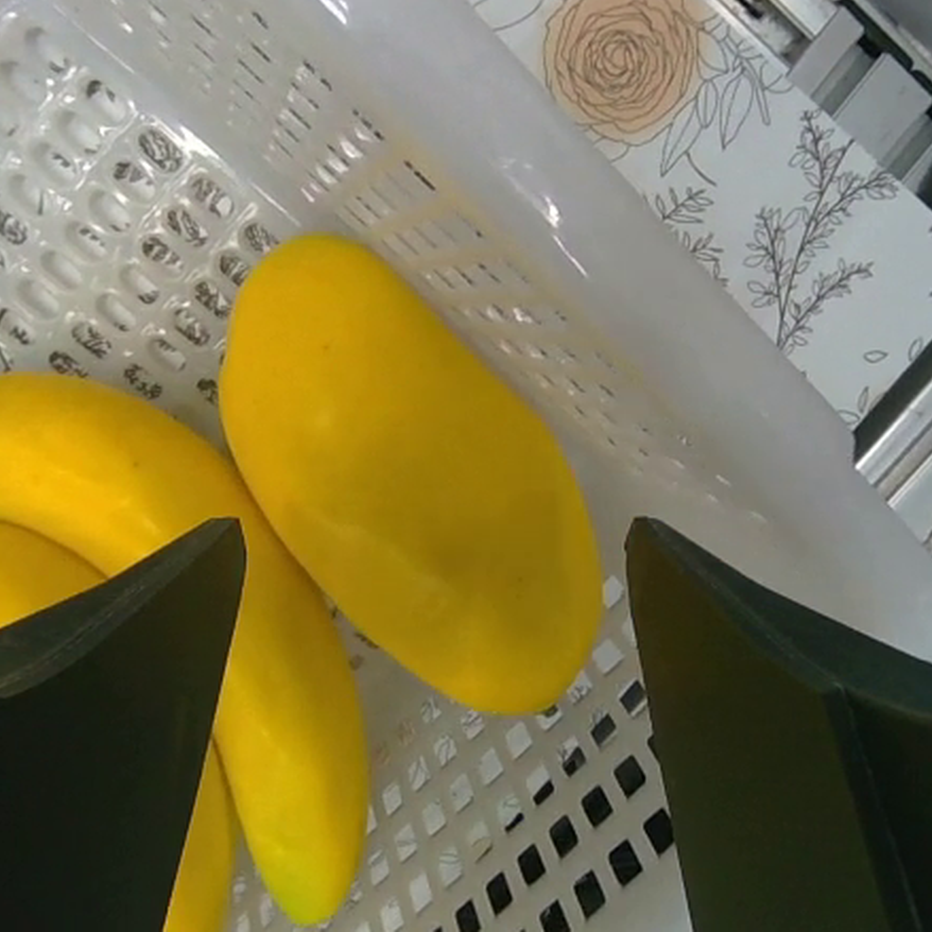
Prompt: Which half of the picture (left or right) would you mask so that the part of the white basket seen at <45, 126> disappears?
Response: left

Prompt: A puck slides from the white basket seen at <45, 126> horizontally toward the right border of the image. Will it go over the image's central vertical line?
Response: yes

